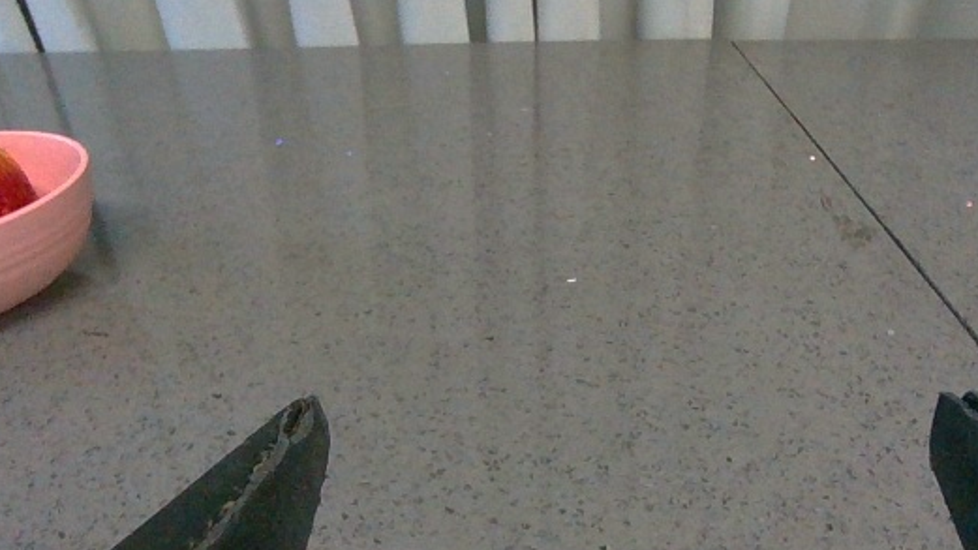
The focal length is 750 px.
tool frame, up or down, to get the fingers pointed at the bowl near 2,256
down
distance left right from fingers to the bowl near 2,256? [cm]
left: 22.9 centimeters
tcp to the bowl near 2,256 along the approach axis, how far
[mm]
181 millimeters
